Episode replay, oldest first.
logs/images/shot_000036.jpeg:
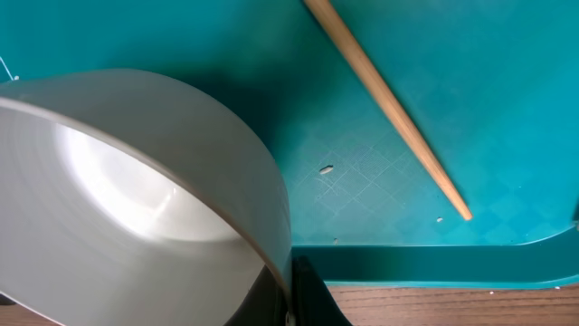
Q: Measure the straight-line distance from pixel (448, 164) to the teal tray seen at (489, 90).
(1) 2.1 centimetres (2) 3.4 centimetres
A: (2) 3.4 centimetres
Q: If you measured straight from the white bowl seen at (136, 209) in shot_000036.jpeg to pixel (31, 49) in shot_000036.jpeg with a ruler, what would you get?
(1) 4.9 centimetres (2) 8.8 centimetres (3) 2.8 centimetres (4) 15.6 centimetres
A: (2) 8.8 centimetres
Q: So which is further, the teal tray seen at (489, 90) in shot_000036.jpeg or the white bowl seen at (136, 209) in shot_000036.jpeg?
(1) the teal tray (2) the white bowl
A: (2) the white bowl
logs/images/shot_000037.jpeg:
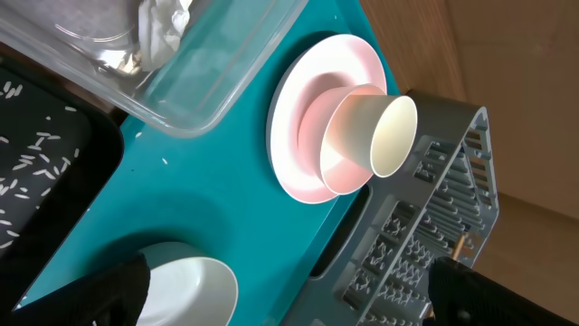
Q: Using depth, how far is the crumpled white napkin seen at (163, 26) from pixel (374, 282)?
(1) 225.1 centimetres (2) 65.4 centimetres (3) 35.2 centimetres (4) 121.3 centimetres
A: (3) 35.2 centimetres
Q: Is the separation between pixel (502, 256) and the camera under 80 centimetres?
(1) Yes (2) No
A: (2) No
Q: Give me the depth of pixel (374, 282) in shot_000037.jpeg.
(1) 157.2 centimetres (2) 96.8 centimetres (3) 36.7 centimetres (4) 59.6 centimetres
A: (3) 36.7 centimetres
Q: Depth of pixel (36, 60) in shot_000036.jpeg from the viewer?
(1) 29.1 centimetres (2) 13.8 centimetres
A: (2) 13.8 centimetres
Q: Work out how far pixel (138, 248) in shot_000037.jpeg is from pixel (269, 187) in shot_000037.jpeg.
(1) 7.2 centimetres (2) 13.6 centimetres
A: (2) 13.6 centimetres
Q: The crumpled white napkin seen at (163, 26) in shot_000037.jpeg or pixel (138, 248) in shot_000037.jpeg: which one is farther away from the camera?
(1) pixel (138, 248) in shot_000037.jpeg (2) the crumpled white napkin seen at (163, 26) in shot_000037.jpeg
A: (1) pixel (138, 248) in shot_000037.jpeg
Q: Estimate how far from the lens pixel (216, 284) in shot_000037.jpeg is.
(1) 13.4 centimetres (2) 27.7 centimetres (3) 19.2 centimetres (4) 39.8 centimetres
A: (2) 27.7 centimetres
